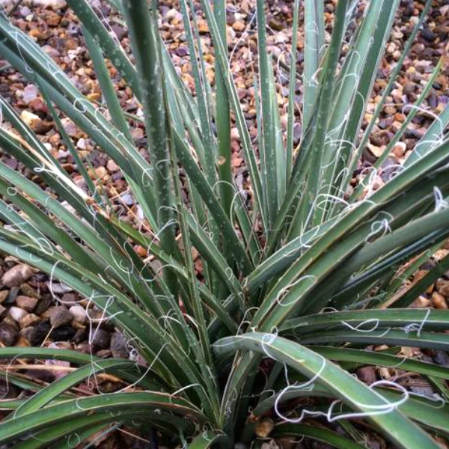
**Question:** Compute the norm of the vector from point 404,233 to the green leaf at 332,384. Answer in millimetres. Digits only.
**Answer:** 152

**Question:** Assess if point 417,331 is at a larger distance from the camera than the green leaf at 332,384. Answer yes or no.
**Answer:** yes

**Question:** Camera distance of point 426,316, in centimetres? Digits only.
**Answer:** 79.6

